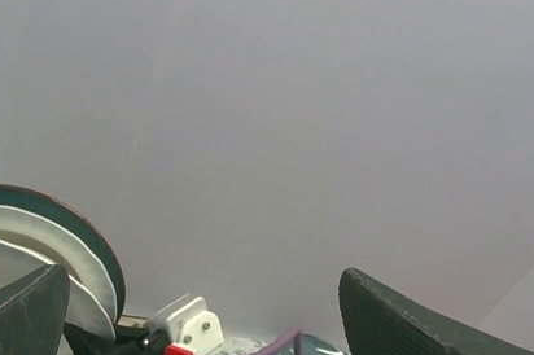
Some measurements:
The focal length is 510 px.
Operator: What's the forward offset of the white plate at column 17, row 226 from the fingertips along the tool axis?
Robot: about 19.5 cm
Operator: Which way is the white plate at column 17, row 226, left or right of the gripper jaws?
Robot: left
